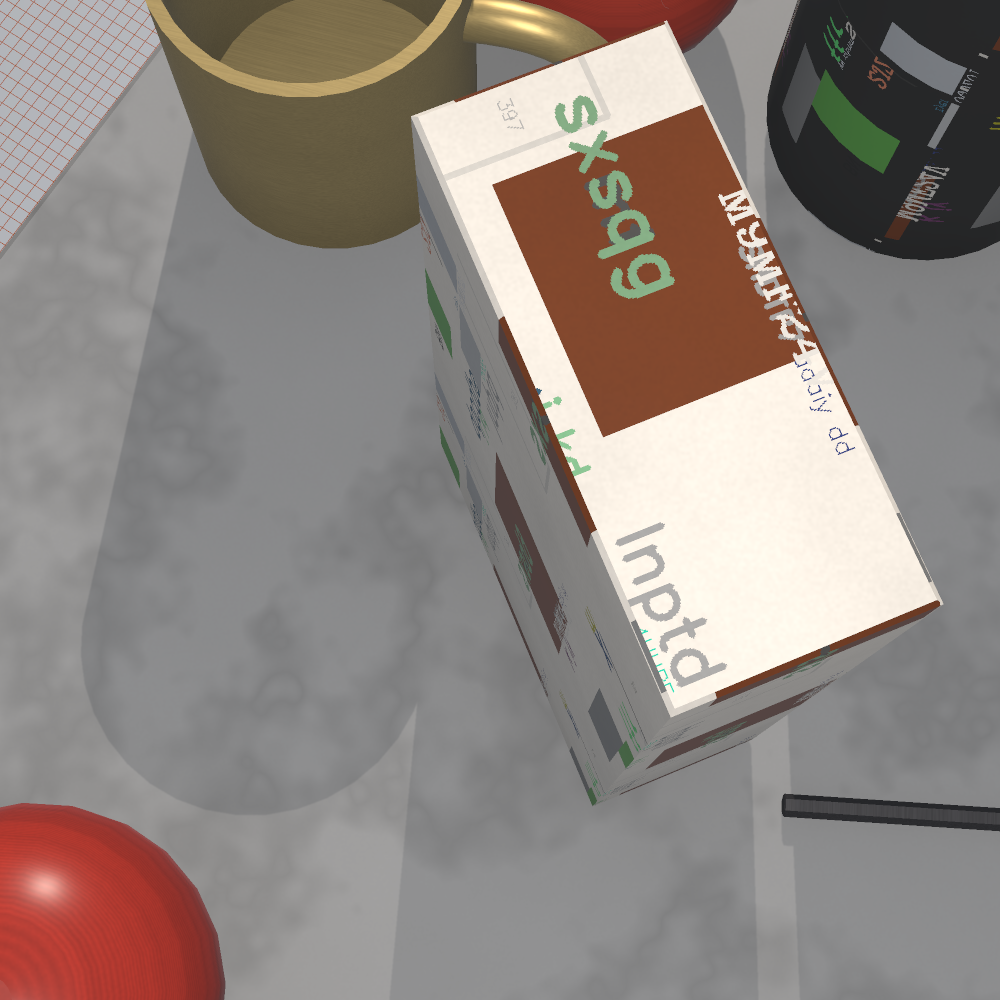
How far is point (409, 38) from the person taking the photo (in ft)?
1.452

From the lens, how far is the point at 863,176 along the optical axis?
397 mm

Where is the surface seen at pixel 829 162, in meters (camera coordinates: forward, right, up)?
(0.403, 0.074, 0.076)

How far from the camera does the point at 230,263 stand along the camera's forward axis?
433 mm

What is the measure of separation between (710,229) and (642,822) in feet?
0.626

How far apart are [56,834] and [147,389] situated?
0.394ft

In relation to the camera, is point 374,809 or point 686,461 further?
point 374,809

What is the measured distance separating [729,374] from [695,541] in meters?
0.024

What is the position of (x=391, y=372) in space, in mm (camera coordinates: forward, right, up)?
(427, -26, 30)

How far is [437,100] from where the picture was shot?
0.383 m

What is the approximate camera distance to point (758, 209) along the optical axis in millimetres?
437

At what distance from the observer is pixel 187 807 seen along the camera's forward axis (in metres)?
0.403

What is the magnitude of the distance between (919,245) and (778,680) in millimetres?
200

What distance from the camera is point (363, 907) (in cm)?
39.8

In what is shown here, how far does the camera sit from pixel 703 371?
242 mm

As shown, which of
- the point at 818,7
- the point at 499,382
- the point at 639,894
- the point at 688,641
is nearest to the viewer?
the point at 688,641

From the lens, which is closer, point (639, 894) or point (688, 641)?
point (688, 641)
